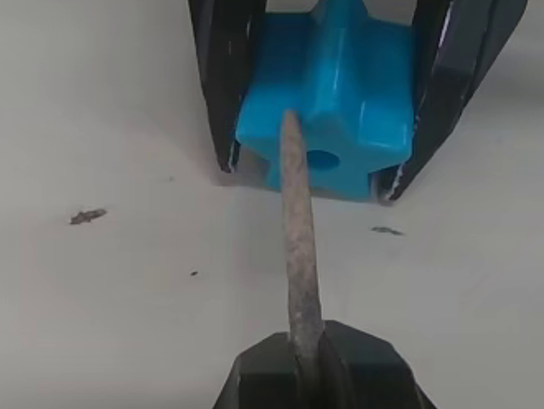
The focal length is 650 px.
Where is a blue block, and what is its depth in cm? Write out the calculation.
Position in the image: (335, 65)
Endpoints: (255, 76), (411, 97)
Span in the image = √((411 - 255)² + (97 - 76)²) = 157 px
Physical span ≈ 2.9 cm
Distance = focal length × physical span / span in the image = 650 × 2.9 / 157 = 12.0 cm
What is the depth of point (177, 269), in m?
0.129
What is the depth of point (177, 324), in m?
0.124
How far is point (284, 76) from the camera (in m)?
0.121
